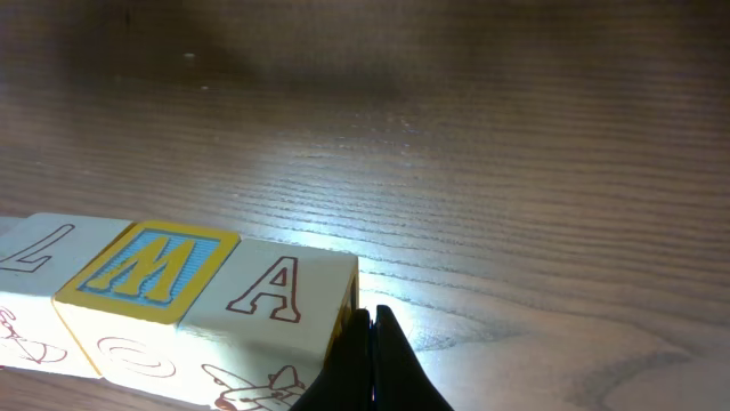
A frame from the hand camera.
1. Say the depth of the point at (x=660, y=146). Give it in centimeters. Reply in plain English.
The camera is separated from the point at (x=660, y=146) by 17 cm.
2. Between the point at (x=452, y=38) and the point at (x=567, y=75), what's the distance in centimeters? Reply in plain English.
The vector from the point at (x=452, y=38) to the point at (x=567, y=75) has a length of 6 cm.
3. So how far is the point at (x=660, y=146) from the point at (x=286, y=37) in centimeters? Reply in plain English.
The vector from the point at (x=660, y=146) to the point at (x=286, y=37) has a length of 18 cm.
4. What depth does the camera see the point at (x=638, y=340) at in centimeters? Reply in plain English.
From the lens, the point at (x=638, y=340) is about 19 cm away.
5. Judging from the image, how far is the point at (x=179, y=107) from the point at (x=638, y=340) in centimeters? Reply in plain English.
In the real scene, the point at (x=179, y=107) and the point at (x=638, y=340) are separated by 27 cm, point to point.
